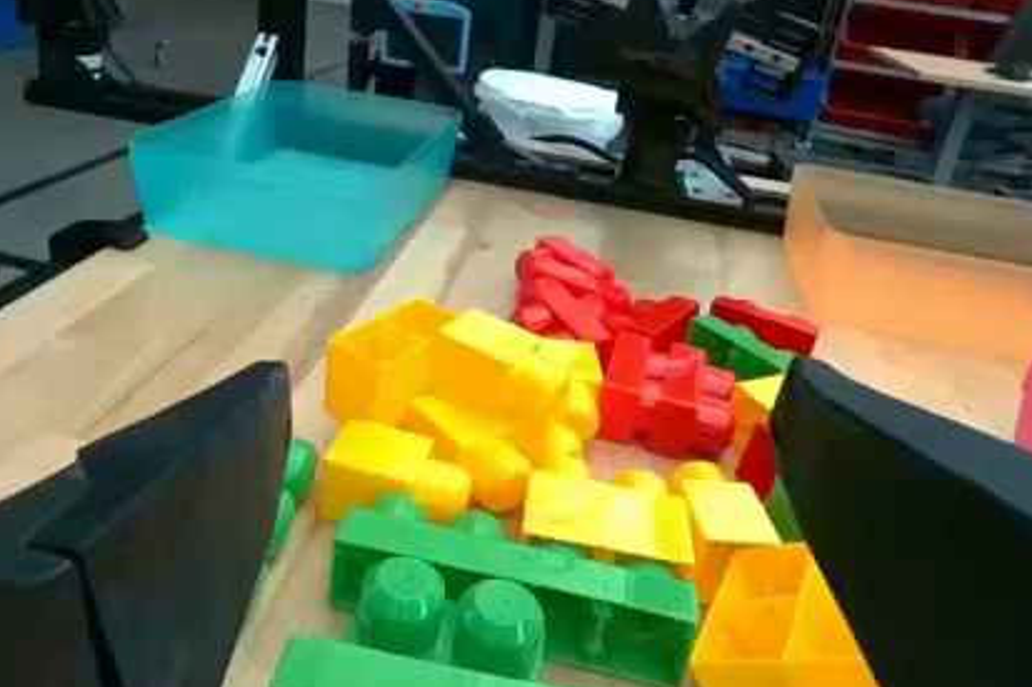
Range to the long green block at (740, 353)? Don't use digits. Forty-four centimetres.
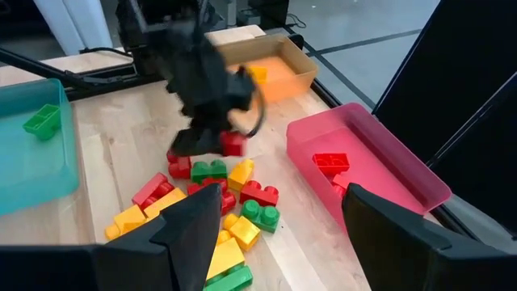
Range to the short green block at (42, 125)? Don't use digits. Forty-eight centimetres.
